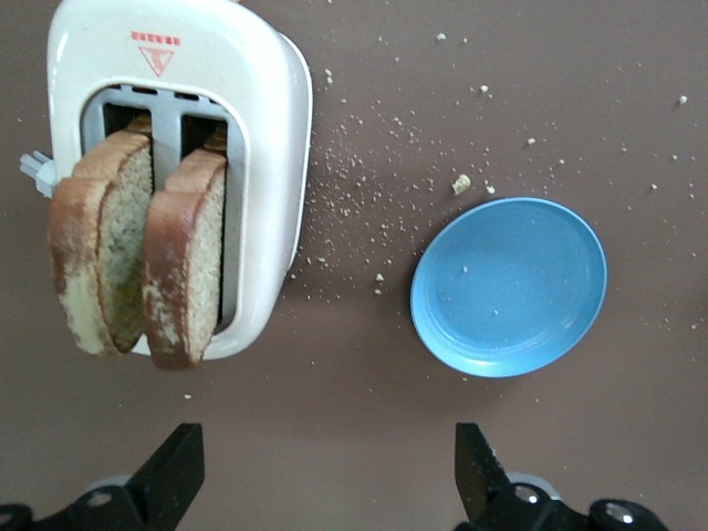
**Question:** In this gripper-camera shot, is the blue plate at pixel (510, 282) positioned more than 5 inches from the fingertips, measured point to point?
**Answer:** yes

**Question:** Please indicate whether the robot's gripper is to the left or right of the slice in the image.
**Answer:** right

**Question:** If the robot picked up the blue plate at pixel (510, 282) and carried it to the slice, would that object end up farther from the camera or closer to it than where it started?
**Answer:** closer

